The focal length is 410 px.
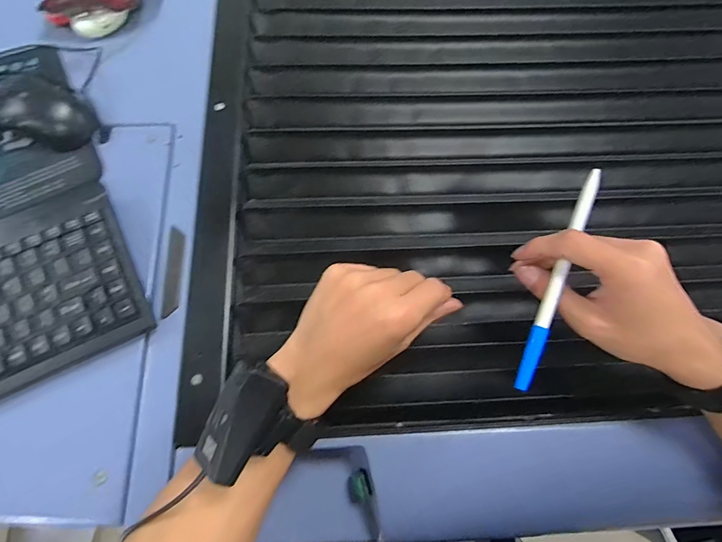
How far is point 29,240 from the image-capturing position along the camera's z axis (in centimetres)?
35.0

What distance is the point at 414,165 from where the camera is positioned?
43.5cm

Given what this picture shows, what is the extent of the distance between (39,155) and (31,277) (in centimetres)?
14.6

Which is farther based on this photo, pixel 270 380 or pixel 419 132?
pixel 419 132

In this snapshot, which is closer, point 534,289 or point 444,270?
point 534,289

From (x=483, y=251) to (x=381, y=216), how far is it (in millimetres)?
106

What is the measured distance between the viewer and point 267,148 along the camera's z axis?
42.7cm

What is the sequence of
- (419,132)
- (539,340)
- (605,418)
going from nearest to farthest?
1. (539,340)
2. (605,418)
3. (419,132)

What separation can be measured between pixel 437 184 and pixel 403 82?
0.431 feet

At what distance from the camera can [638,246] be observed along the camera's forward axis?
0.927ft

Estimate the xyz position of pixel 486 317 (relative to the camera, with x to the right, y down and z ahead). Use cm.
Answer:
(11.6, 4.3, 38.2)

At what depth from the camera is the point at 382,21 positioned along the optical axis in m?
0.502

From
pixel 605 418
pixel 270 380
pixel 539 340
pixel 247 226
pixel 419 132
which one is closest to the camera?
pixel 270 380

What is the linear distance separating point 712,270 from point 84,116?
2.153 feet

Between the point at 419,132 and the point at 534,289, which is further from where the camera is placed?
the point at 419,132

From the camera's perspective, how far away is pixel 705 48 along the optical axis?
1.585 feet

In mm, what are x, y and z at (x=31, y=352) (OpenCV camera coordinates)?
(-257, 64, 322)

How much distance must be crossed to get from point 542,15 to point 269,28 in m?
0.330

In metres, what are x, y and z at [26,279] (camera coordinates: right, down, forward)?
(-0.275, 0.007, 0.340)

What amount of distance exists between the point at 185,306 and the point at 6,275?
143mm

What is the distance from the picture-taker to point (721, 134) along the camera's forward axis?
454 mm

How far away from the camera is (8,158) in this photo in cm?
40.8

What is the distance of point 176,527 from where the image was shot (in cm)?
25.8
